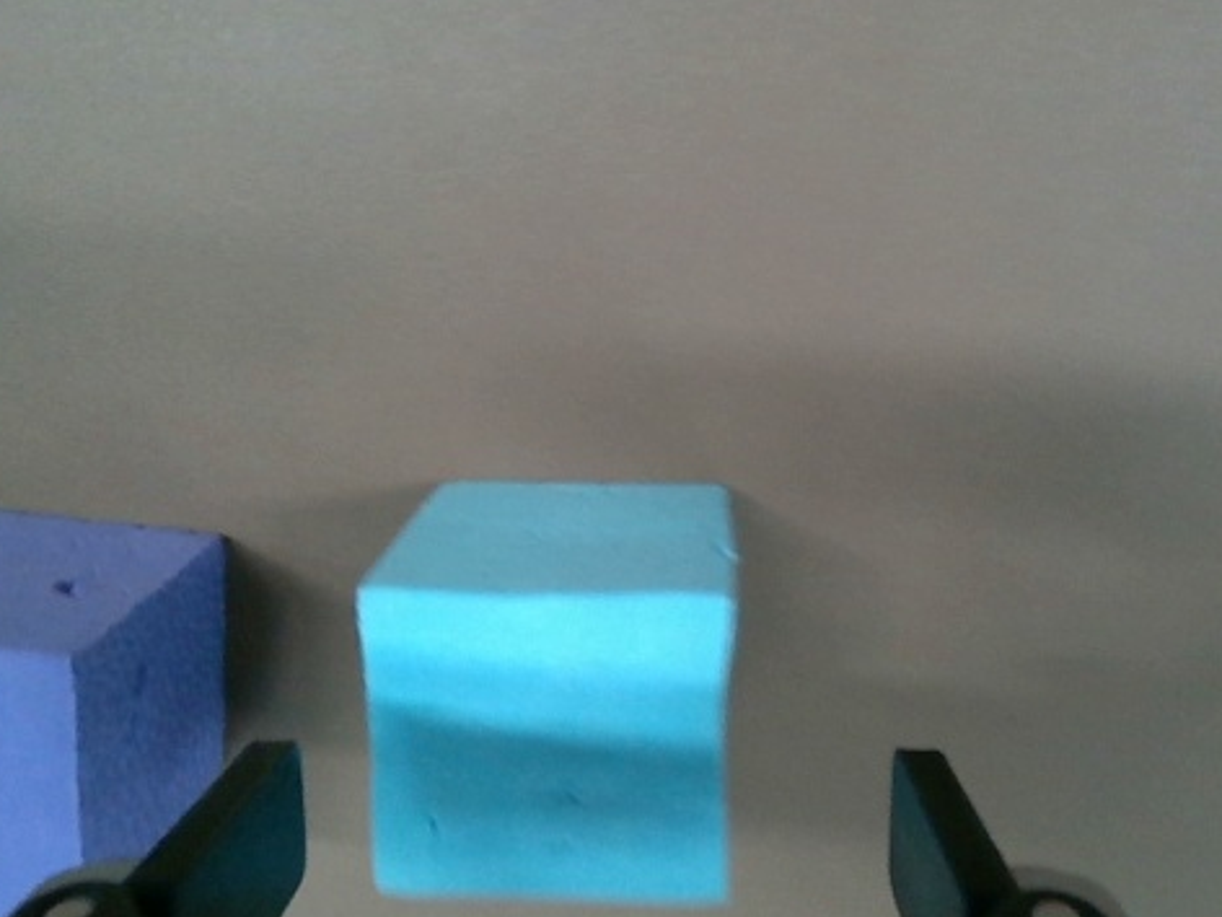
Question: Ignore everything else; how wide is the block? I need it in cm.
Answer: Around 6.0cm across.

